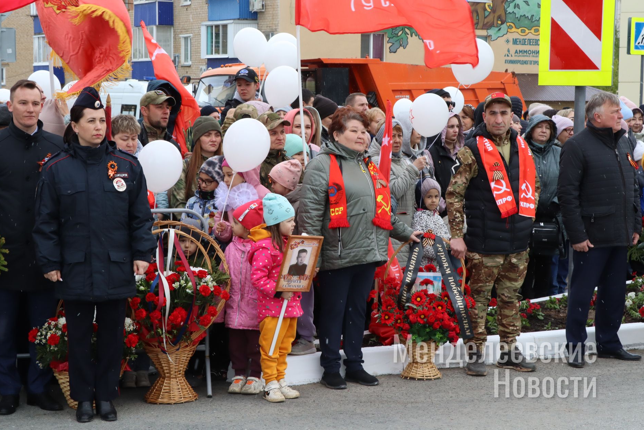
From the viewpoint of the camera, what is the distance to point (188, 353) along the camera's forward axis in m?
5.97

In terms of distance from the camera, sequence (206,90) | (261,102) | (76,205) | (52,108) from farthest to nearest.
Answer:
(206,90), (261,102), (52,108), (76,205)

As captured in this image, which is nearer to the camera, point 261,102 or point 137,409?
point 137,409

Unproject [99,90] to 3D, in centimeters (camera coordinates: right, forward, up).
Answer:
(-174, 635, 97)

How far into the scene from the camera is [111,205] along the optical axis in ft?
17.8

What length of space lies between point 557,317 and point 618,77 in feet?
87.8

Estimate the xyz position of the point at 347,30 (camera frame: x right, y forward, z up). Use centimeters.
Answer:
(21, 685, 155)

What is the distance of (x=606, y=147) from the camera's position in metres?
7.08

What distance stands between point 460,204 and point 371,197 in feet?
2.79

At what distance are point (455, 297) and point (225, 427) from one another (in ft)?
7.55

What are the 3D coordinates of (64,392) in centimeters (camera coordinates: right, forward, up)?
(-184, 579, -126)

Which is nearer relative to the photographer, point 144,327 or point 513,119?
point 144,327

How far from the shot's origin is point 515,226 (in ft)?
22.1

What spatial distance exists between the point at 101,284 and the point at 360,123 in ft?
7.90

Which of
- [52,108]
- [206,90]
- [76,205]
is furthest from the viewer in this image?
[206,90]

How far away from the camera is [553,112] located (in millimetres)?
11790

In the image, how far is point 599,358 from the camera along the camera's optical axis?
7326 millimetres

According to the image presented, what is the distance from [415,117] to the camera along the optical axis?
8105 mm

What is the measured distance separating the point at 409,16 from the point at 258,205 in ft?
7.14

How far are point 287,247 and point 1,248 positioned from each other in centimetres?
197

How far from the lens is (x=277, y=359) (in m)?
6.12

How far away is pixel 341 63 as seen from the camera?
1835 centimetres
